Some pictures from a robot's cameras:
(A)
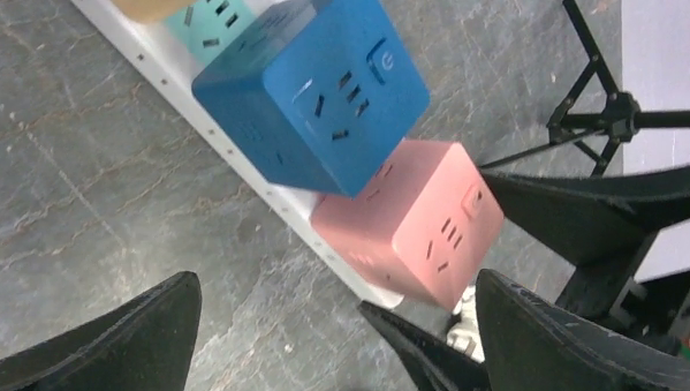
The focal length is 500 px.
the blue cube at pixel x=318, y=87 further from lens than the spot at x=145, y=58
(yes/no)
No.
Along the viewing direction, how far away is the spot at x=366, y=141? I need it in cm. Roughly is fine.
Around 19 cm.
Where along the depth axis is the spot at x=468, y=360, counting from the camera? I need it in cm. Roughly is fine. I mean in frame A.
Around 19 cm.
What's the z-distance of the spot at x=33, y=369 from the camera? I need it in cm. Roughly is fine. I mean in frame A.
Around 8 cm.
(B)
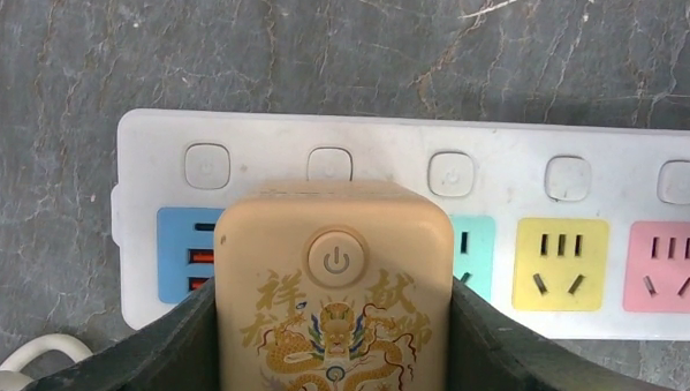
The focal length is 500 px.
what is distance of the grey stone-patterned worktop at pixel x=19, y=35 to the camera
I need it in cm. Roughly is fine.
Around 19 cm.
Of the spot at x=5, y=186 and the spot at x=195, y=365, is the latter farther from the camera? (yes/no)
No.
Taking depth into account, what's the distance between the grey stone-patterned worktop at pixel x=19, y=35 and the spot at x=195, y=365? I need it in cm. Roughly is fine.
Around 17 cm.
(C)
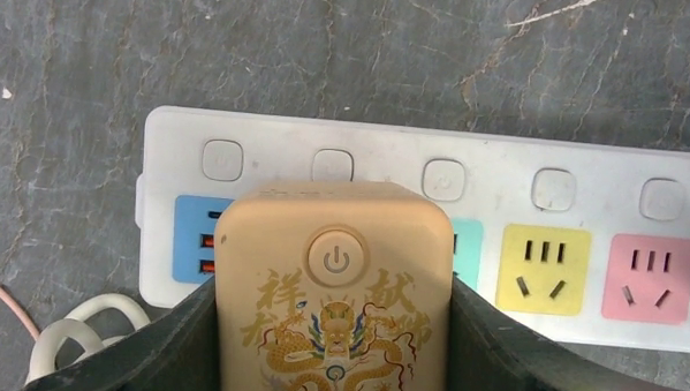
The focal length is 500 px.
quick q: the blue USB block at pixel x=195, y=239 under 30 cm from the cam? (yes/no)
Yes.
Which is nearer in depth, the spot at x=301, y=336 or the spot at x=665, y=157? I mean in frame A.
The spot at x=301, y=336.
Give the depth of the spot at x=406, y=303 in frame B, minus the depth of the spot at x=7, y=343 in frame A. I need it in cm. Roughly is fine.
-8 cm.
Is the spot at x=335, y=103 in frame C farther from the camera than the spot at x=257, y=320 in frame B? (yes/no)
Yes.
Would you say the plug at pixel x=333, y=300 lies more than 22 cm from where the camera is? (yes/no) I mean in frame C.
No.
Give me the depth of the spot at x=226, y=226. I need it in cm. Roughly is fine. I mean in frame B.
Around 11 cm.
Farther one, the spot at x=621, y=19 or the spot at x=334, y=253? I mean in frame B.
The spot at x=621, y=19.
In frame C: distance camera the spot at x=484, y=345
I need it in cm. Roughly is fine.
Around 9 cm.
